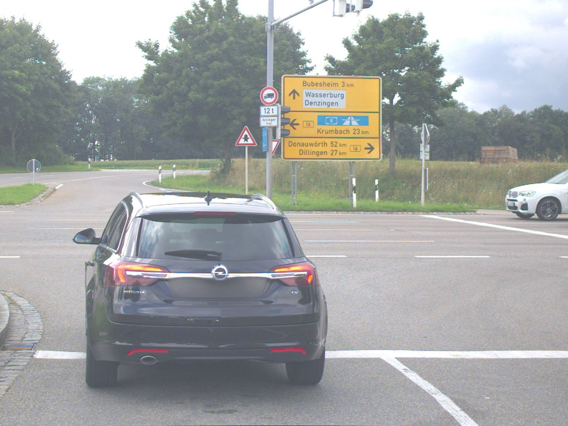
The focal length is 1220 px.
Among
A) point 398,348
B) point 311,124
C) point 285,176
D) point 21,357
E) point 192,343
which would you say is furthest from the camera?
point 285,176

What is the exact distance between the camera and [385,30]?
5794 cm

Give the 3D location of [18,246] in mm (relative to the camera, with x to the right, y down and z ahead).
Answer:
(-5189, 645, 23667)

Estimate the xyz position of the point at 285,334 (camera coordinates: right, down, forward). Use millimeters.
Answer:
(11, 838, 8451)

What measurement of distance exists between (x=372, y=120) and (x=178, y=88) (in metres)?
29.8

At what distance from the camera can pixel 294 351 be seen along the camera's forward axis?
8345 millimetres

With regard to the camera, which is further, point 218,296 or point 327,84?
point 327,84

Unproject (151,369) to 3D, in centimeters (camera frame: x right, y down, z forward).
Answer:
(-91, 106, 831)

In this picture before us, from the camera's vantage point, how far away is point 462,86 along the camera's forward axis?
192 feet

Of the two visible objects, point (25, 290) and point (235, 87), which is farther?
point (235, 87)

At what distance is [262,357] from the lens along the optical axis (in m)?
8.46

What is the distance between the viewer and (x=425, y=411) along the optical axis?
845 cm

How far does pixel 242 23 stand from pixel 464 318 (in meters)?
57.8

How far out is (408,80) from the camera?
58.0 m

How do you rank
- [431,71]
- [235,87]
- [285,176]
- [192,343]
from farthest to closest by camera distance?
[235,87]
[285,176]
[431,71]
[192,343]

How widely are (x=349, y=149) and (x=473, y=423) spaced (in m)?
32.8

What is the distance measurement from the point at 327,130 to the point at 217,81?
94.7ft

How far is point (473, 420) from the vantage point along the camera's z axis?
8.21 meters

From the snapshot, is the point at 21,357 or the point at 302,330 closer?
the point at 302,330

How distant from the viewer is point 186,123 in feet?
232

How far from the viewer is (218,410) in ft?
27.4

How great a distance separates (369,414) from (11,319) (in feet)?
17.2

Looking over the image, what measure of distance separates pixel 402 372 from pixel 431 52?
156 feet
